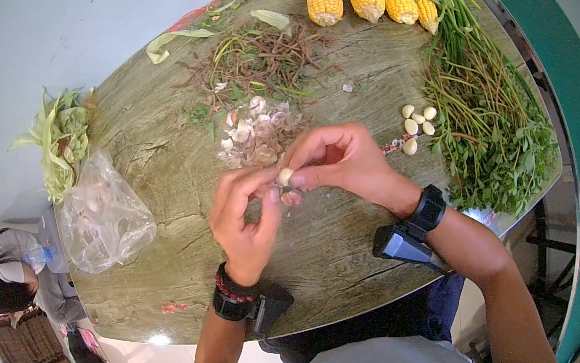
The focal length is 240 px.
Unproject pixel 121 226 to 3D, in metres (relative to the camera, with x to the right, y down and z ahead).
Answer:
(-0.306, 0.087, 0.342)

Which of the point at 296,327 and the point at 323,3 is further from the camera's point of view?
the point at 296,327

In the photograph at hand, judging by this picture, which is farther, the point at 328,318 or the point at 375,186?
the point at 328,318

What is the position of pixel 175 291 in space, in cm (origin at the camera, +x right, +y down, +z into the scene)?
(-19.0, 19.0, 33.2)

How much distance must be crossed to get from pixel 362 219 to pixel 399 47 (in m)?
0.260

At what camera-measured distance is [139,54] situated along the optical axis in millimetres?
376

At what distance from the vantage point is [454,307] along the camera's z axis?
410 mm

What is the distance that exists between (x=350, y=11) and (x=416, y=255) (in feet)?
1.210

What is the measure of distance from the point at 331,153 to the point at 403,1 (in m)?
0.258

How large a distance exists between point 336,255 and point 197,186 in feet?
0.725

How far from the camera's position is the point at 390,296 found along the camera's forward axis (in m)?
0.279

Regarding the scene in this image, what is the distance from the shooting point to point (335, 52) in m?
0.300

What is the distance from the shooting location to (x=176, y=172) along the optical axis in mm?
339

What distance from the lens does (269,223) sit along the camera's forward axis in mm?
228

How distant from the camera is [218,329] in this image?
0.262m

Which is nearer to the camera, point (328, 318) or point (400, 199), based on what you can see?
point (400, 199)

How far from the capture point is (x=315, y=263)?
0.298 m

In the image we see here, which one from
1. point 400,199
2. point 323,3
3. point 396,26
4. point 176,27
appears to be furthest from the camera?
point 176,27

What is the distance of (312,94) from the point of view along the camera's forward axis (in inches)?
12.04

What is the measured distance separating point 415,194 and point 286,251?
177 mm

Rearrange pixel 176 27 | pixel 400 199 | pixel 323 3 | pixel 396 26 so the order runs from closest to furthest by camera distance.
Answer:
pixel 400 199, pixel 323 3, pixel 396 26, pixel 176 27

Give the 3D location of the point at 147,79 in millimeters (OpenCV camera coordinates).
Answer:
(-276, -197, 363)

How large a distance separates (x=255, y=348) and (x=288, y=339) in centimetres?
14.3
